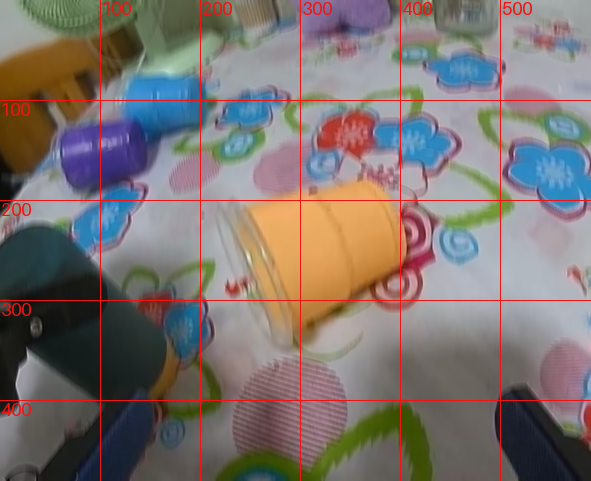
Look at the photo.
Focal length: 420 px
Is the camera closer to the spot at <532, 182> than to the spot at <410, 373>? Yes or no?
No
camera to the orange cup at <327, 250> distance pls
18.6 cm
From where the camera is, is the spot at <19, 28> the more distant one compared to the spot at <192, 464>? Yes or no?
Yes
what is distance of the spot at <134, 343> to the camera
19.3 cm
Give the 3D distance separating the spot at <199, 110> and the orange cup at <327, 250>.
27.9 cm
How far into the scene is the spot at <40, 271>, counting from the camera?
15.0 cm
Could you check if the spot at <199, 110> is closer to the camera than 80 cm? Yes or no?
Yes
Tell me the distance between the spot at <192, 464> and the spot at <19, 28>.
90.8 cm
